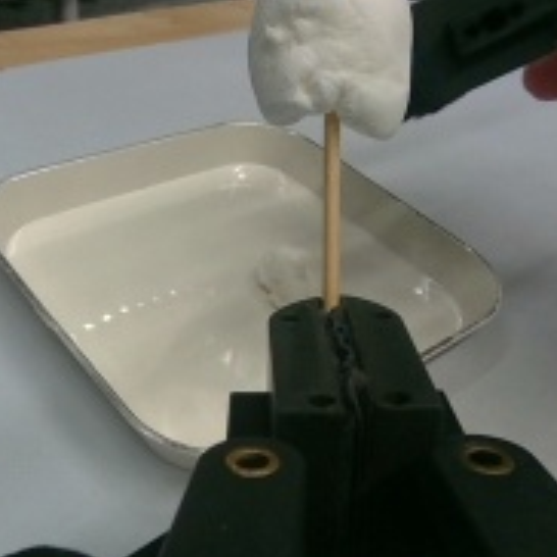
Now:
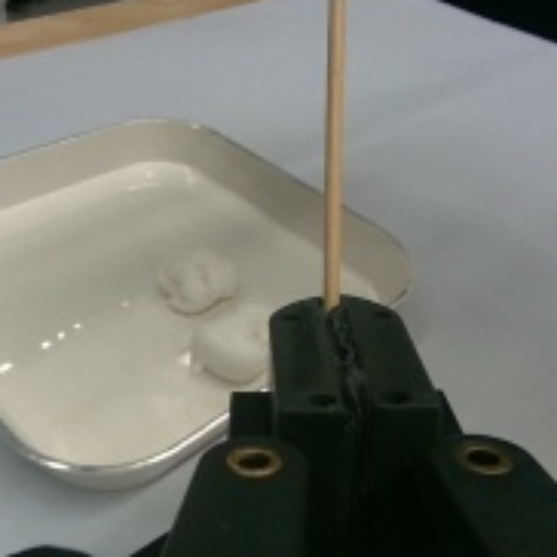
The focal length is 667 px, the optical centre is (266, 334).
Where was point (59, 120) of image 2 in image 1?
[157, 116]
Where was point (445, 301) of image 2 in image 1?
[525, 321]
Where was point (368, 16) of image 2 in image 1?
hidden
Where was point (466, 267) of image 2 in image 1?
[546, 290]
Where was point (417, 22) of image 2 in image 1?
hidden
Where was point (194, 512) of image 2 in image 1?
on the gripper
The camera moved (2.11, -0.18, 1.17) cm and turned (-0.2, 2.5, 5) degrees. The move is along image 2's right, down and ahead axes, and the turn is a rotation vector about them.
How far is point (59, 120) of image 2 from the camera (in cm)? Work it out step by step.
Match in image 1: (157, 116)
Lens distortion: small
Corrected for the turn = (157, 116) rotated by (0.2, -2.5, -5) degrees = (108, 123)
Disparity in x = 108 - 59 = 49 px
Pixels from centre = 108 - 266 = -158 px
Depth = (focal length * move right - pixels from centre * move ahead) / disparity = (667 * 2.11 - (-158) * 1.17) / 49 = (1407.37 - (-184.86)) / 49 = 1592.23 / 49 = 32.5 cm
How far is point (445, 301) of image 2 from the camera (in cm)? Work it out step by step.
Match in image 1: (525, 321)
Lens distortion: small
Corrected for the turn = (525, 321) rotated by (0.2, -2.5, -5) degrees = (490, 298)
Disparity in x = 490 - 445 = 45 px
Pixels from centre = 490 - 266 = 224 px
Depth = (focal length * move right - pixels from centre * move ahead) / disparity = (667 * 2.11 - 224 * 1.17) / 45 = (1407.37 - 262.08) / 45 = 1145.29 / 45 = 25.5 cm
